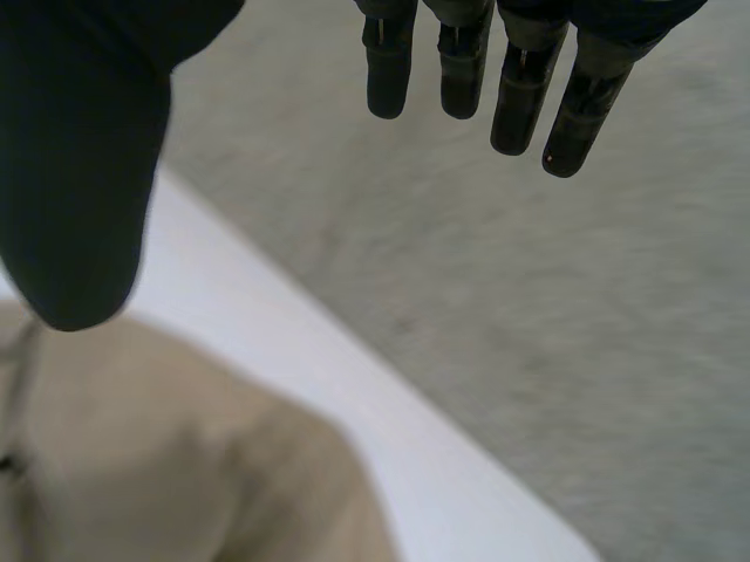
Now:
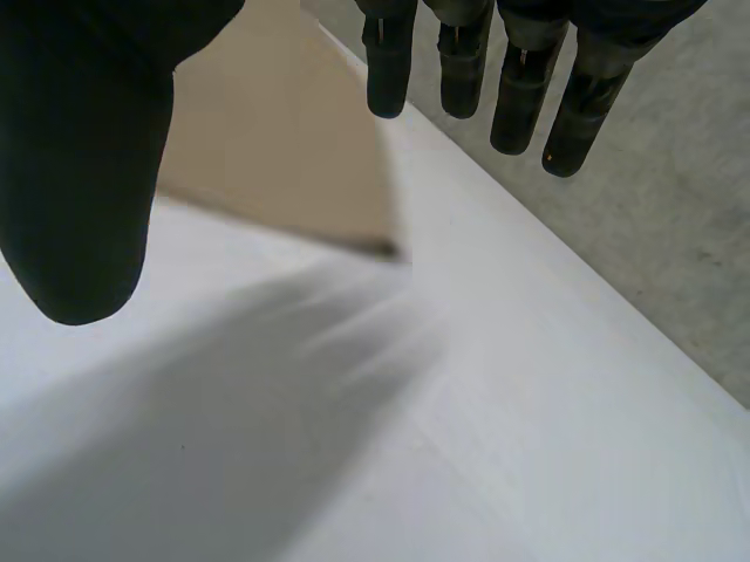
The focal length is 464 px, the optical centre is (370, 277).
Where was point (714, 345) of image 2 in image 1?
[544, 472]
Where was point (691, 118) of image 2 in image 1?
[499, 277]
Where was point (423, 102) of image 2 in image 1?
[277, 252]
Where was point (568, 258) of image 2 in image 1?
[413, 401]
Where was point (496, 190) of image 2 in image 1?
[345, 338]
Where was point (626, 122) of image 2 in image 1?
[449, 278]
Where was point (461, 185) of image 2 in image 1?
[307, 342]
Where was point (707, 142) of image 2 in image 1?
[513, 297]
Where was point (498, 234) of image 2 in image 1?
[341, 393]
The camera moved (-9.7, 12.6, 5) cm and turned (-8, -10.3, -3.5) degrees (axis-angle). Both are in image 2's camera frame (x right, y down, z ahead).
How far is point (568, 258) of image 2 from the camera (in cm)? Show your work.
In image 1: (413, 401)
Lens distortion: small
Without the rotation = (413, 401) rotated by (8, 10.3, 3.5) degrees = (491, 341)
Disparity in y = 341 - 258 = 83 px
Pixels from centre = 341 - 277 = 64 px
Depth = (focal length * move down - pixels from centre * move ahead) / disparity = (464 * 12.6 - 64 * 5) / 83 = (5846.4 - 320) / 83 = 5526.4 / 83 = 66.6 cm
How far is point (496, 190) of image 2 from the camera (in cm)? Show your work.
In image 1: (345, 338)
Lens distortion: small
Without the rotation = (345, 338) rotated by (8, 10.3, 3.5) degrees = (427, 274)
Disparity in y = 274 - 190 = 84 px
Pixels from centre = 274 - 277 = -3 px
Depth = (focal length * move down - pixels from centre * move ahead) / disparity = (464 * 12.6 - (-3) * 5) / 84 = (5846.4 - (-15)) / 84 = 5861.4 / 84 = 69.8 cm
